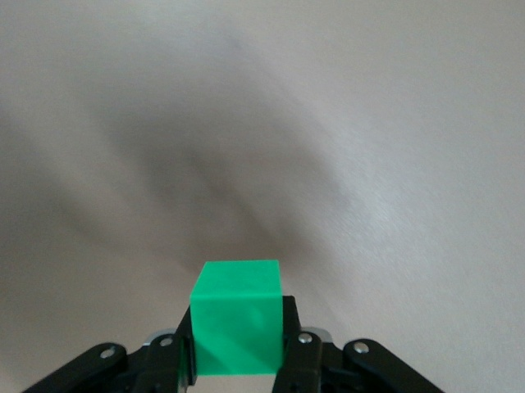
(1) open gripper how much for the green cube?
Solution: Approximately 0.034 m.
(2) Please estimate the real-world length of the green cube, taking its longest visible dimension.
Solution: Approximately 0.048 m.
